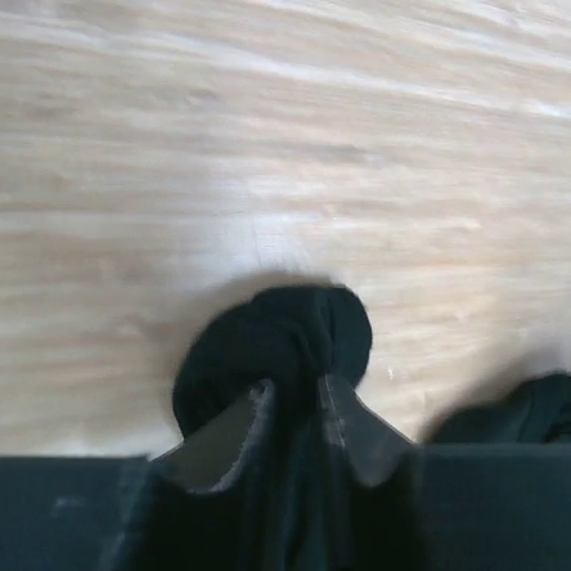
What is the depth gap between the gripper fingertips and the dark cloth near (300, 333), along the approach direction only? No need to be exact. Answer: about 8mm
